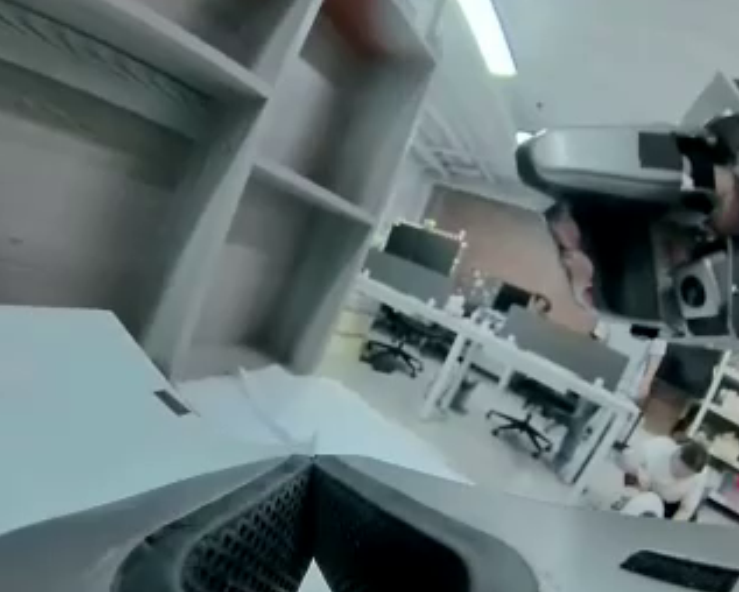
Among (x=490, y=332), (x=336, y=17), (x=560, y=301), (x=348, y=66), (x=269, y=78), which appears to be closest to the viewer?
(x=269, y=78)

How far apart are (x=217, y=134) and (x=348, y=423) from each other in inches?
15.76

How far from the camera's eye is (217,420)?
1.131 ft

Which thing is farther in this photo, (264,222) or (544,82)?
(544,82)

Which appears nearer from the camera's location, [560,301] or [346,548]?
[346,548]

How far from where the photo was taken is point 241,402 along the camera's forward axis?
400 millimetres

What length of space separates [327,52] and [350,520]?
1.938 ft

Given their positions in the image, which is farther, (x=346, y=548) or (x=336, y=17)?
(x=336, y=17)

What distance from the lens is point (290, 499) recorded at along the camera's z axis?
0.093m

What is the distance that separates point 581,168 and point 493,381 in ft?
15.633

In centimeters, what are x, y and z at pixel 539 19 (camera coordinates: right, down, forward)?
(126.6, -188.9, 201.7)

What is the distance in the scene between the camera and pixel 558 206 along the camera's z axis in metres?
0.182

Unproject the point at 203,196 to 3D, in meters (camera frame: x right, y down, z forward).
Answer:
(-0.174, -0.107, 0.339)

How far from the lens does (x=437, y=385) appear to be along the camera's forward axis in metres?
2.610

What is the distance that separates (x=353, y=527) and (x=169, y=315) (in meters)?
0.342

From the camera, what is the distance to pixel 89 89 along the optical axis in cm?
25.2

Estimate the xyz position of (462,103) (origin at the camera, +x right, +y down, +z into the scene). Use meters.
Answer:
(1.069, -2.070, 3.565)

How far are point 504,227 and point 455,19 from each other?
3196mm

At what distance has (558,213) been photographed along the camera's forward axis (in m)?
0.186

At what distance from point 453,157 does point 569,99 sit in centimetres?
198.7

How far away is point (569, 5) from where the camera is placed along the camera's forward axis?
1.773m

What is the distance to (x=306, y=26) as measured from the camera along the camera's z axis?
30.2cm

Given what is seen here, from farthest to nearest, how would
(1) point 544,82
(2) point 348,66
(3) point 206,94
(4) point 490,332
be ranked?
1. (1) point 544,82
2. (4) point 490,332
3. (2) point 348,66
4. (3) point 206,94
